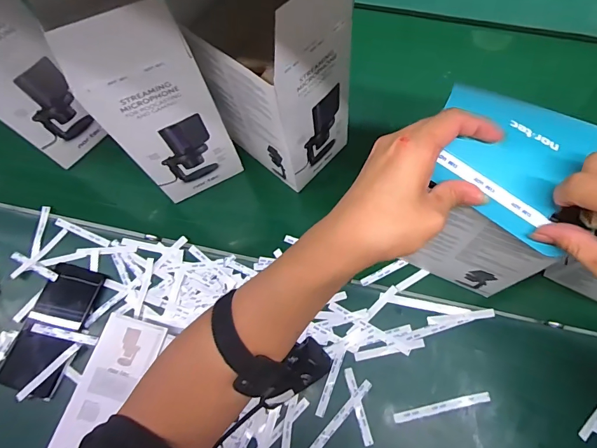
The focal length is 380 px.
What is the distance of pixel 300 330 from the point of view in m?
0.308

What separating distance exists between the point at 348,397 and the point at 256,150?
357mm

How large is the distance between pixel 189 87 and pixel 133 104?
0.195ft

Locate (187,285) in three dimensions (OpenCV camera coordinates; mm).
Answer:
(-149, 83, 536)

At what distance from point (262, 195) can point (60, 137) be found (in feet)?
1.025

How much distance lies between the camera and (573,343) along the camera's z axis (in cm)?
45.2

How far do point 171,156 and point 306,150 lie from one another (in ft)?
0.563

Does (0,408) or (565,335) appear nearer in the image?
(565,335)

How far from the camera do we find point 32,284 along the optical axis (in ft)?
1.828

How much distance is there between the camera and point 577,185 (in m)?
0.236

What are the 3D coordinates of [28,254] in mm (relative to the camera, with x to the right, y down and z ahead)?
(-381, 43, 578)

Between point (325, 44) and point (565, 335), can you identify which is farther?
point (565, 335)

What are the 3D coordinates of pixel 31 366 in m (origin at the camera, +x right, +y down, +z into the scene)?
(-0.335, 0.179, 0.513)

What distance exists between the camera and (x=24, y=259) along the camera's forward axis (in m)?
0.580

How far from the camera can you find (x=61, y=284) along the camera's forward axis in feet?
1.825

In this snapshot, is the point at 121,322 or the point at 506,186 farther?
the point at 121,322

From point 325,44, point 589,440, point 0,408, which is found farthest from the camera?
point 0,408

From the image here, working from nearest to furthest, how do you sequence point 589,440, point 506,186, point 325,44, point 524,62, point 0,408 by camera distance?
point 506,186 → point 325,44 → point 589,440 → point 0,408 → point 524,62

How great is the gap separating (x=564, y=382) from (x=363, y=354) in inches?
9.66

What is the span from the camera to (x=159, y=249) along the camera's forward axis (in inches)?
22.09

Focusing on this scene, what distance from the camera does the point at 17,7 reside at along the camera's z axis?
464 millimetres

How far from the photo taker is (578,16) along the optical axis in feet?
2.114

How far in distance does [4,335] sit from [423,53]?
724 millimetres
